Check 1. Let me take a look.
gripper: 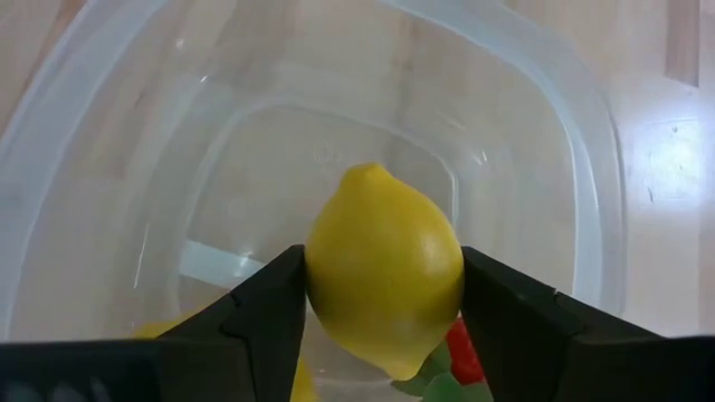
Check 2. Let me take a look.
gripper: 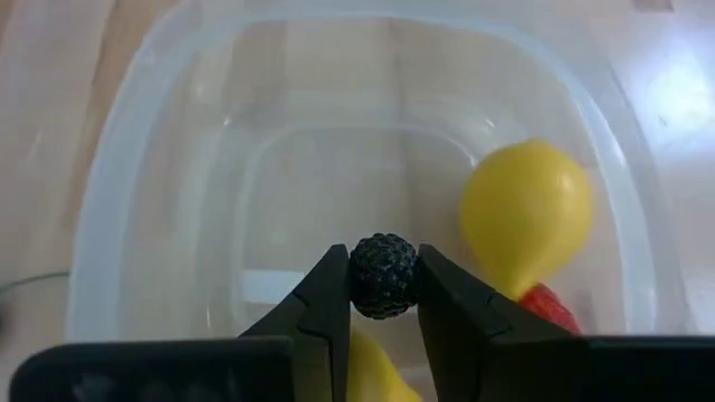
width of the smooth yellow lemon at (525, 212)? Roughly 5.0 cm.
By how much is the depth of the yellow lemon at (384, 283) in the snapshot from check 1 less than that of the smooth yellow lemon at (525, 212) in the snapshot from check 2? 3.5 cm.
